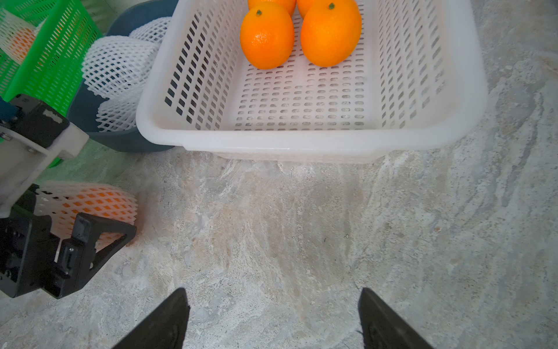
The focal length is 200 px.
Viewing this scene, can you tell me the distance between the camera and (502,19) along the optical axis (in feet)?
0.816

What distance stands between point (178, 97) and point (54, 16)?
0.329 m

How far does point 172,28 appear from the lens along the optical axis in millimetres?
214

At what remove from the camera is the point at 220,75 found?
27.3 cm

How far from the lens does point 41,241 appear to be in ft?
0.571

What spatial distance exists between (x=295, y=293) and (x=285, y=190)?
10.6 cm

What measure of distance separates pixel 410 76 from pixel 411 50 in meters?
0.025

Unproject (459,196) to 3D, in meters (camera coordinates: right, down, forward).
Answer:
(0.192, 0.011, 0.199)

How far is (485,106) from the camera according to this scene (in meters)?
0.117

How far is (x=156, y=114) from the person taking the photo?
0.611 feet

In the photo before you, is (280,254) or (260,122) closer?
(280,254)

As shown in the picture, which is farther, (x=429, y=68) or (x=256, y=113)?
(x=256, y=113)

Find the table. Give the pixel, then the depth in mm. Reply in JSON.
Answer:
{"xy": [301, 226], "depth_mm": 223}

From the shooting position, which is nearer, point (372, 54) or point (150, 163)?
point (372, 54)

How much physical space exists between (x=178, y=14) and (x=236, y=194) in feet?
0.660

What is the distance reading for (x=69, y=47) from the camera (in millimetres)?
358

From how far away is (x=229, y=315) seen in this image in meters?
0.210

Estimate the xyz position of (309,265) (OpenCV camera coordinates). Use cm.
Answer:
(4.2, 8.0, 20.8)
